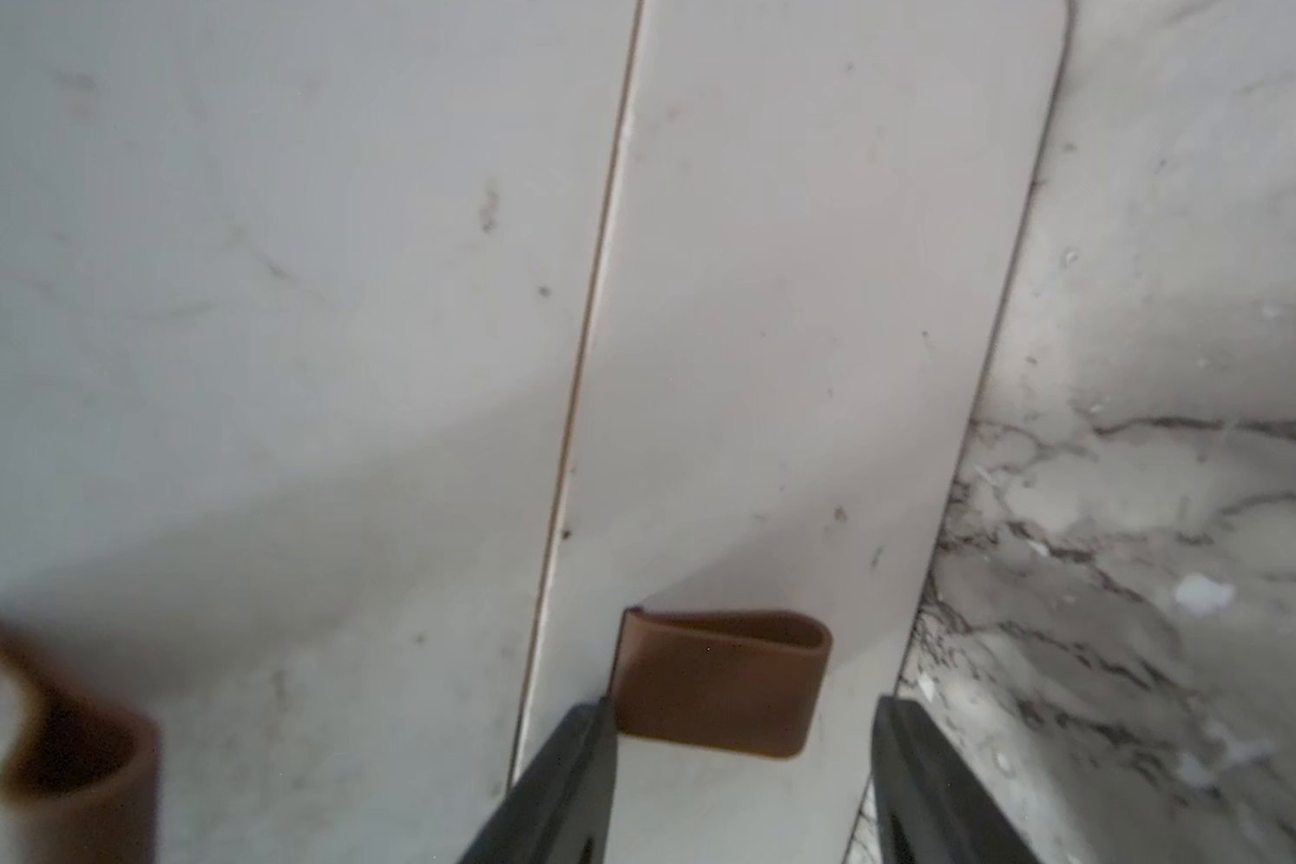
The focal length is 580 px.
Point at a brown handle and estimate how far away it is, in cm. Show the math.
Position in the image: (719, 674)
Opposite edges: (616, 659), (818, 690)
Apparent size = √((818 − 616)² + (690 − 659)²) = 204 px
Physical size ≈ 3.5 cm
Depth = focal length × physical size ÷ apparent size = 580 × 3.5 ÷ 204 = 10.0 cm
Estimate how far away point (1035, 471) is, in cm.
10.3
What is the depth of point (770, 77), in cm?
8.4
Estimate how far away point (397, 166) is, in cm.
6.8
